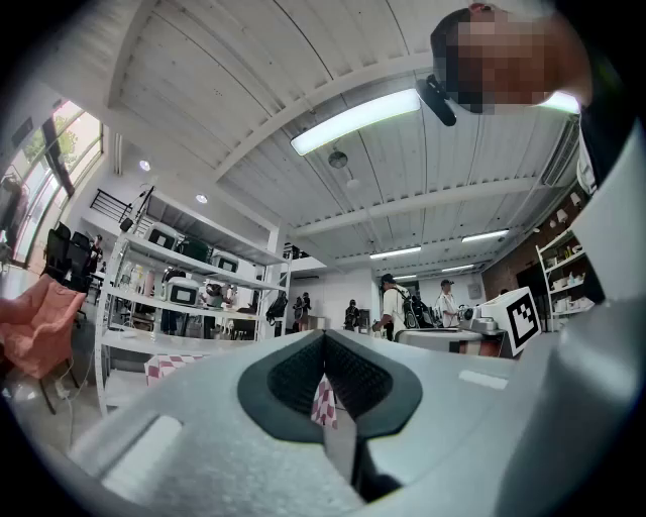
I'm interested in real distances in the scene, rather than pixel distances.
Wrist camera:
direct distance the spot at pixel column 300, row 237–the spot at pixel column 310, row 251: 0.58 m
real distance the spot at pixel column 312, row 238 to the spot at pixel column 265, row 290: 1.90 m
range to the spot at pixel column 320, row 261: 4.54 m
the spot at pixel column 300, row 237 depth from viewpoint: 3.64 m
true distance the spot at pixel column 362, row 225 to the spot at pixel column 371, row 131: 1.98 m
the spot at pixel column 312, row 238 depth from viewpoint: 3.91 m
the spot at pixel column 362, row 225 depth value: 3.22 m
